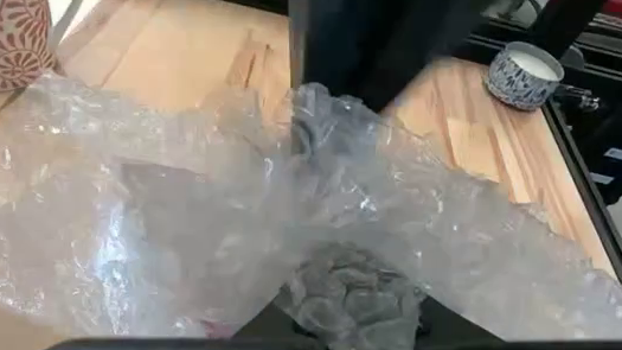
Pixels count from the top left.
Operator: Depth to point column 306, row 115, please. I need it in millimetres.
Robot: around 93 mm
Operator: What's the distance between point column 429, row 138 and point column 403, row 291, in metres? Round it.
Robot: around 0.28 m
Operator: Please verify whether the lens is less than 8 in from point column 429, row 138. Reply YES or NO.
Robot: NO
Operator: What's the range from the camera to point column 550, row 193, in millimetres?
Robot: around 322 mm
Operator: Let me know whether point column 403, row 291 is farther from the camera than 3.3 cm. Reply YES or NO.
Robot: YES
